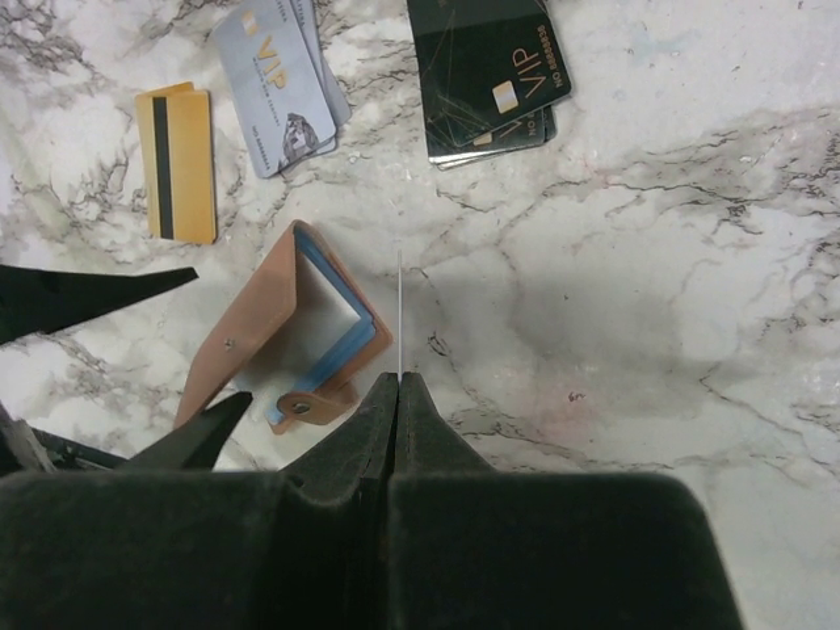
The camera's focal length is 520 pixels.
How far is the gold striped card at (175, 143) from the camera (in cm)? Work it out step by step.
Actual span: about 9.3 cm
Opposite edges: (172, 85), (180, 241)
Span in the image = sqrt((180 - 172)^2 + (241 - 85)^2) = 156 px
Depth = focal length * actual span / span in the image = 520 * 9.3 / 156 = 31.0 cm
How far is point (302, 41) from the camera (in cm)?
25.5
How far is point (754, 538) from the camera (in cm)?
20.5
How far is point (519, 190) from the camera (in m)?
0.223
